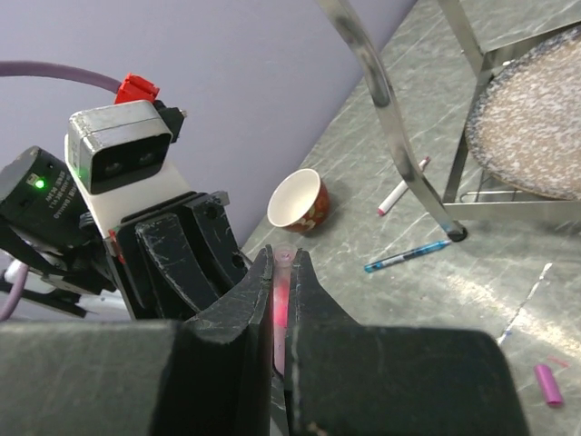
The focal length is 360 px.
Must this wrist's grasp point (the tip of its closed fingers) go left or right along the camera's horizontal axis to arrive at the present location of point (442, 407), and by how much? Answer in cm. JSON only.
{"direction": "right", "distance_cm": 1.8}

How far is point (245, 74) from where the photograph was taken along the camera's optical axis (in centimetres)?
68.6

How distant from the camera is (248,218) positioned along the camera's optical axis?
2.546 ft

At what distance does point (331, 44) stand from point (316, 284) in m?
0.764

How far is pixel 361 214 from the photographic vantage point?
573 millimetres

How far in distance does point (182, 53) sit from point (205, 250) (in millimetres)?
536

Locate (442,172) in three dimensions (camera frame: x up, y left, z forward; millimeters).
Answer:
(63, -208, 509)

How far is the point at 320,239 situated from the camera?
23.92 inches

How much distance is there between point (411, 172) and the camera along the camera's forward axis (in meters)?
0.361

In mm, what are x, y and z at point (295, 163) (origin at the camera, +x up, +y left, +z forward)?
(118, 4, 796)

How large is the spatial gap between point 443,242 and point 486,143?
12.7 cm

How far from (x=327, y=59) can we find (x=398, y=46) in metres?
0.152

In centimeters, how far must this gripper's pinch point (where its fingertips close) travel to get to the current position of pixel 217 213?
7.8

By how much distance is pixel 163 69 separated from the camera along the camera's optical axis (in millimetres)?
613

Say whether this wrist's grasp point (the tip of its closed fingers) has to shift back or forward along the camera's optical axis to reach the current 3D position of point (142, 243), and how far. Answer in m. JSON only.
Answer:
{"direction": "forward", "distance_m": 0.038}

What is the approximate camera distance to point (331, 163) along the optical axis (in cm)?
69.5

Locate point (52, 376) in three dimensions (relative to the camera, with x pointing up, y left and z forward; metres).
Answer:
(-0.014, 0.022, 0.032)

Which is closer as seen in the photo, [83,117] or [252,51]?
[83,117]

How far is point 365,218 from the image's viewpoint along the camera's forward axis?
1.844 ft

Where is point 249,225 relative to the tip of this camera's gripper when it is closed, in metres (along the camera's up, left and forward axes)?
(-0.002, 0.100, 0.632)

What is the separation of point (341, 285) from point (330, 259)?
2.15 inches

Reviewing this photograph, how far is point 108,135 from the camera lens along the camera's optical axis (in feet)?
0.536

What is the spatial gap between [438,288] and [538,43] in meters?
0.349

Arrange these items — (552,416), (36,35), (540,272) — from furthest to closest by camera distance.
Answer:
(36,35)
(540,272)
(552,416)

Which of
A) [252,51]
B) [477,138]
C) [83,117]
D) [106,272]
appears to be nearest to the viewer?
[83,117]

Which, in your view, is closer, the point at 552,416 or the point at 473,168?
the point at 552,416

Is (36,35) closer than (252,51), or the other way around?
(36,35)
